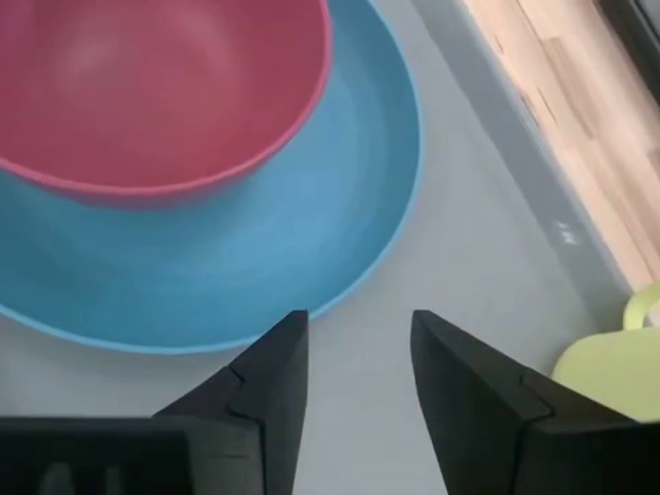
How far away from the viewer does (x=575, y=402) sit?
0.06 m

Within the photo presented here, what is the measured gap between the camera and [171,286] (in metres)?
0.21

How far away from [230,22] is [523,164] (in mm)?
213

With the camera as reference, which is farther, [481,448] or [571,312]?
[571,312]

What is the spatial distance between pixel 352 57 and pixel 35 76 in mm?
173

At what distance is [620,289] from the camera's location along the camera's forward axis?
0.967ft

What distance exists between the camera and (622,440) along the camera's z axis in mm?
43

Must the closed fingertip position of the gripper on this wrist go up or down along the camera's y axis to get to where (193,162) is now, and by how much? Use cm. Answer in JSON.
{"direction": "up", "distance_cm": 5.8}

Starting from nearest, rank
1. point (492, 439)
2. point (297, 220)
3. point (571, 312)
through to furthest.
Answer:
point (492, 439), point (297, 220), point (571, 312)

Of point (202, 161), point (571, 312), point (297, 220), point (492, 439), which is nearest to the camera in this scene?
point (492, 439)

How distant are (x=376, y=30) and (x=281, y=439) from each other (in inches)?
10.15

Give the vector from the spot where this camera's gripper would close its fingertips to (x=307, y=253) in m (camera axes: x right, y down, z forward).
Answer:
(-0.019, -0.016, 0.125)

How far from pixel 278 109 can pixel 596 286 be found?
0.795ft

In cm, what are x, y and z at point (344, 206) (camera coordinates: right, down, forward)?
(0.8, -2.2, 24.9)

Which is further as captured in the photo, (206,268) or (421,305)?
(421,305)

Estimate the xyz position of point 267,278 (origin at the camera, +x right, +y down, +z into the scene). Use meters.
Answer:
(-0.032, 0.016, 0.224)

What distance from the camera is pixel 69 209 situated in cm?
20.4

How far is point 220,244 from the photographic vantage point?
0.22m

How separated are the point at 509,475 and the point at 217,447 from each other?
44 millimetres

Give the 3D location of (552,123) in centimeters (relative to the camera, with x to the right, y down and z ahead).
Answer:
(16.7, -9.3, 34.0)

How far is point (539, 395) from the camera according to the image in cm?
6.5

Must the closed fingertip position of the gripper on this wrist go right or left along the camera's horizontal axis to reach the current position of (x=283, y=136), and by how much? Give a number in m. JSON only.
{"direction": "left", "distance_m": 0.024}

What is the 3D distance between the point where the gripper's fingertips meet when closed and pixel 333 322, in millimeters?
128

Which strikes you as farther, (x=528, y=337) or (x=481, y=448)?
(x=528, y=337)

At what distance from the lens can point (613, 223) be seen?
0.33 meters

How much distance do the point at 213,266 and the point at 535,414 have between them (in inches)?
7.11

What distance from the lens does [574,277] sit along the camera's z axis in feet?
0.98
